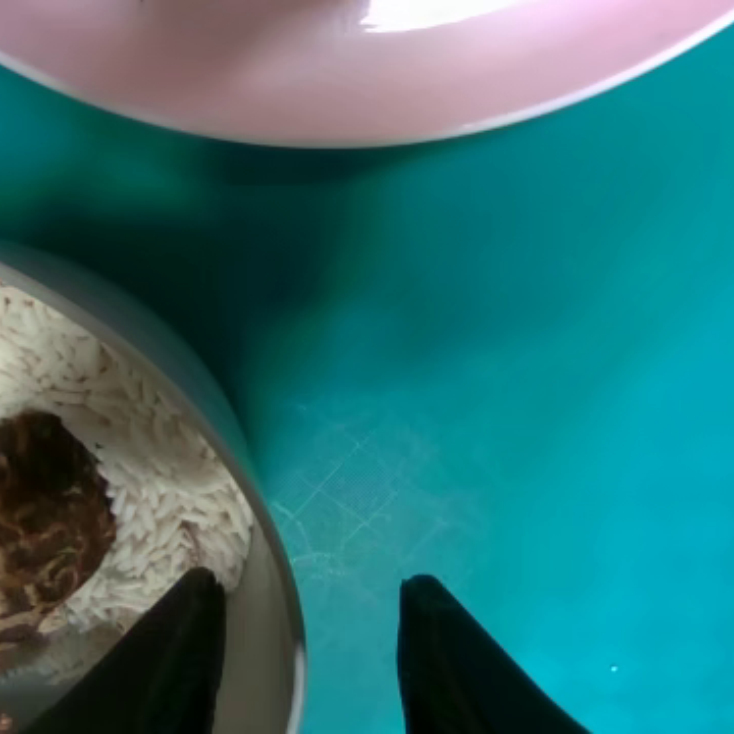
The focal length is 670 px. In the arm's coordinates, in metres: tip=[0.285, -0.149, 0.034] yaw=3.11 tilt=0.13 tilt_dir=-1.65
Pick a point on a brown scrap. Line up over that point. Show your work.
Brown scrap: pixel (9, 551)
Going straight down, the gripper lands at: (307, 471)
Error right in the image ≈ -0.046 m
Error up in the image ≈ 0.003 m
Image right, in the arm's axes = (cos(yaw), sin(yaw)) = (cos(3.11), sin(3.11)) = (-1.000, 0.032)
Image up, in the arm's axes = (-sin(yaw), cos(yaw)) = (-0.032, -1.000)
Move = error right · image right + error up · image up = -0.046 · (-1.000, 0.032) + 0.003 · (-0.032, -1.000) = (0.046, -0.004) m
Target = tip + move = (0.285, -0.149) + (0.046, -0.004) = (0.331, -0.153) m
Distance to move = √(0.046² + (-0.004)²) = 0.046 m
Lined up to begin with (within 0.02 m)? 0.046 ≥ 0.02, so no
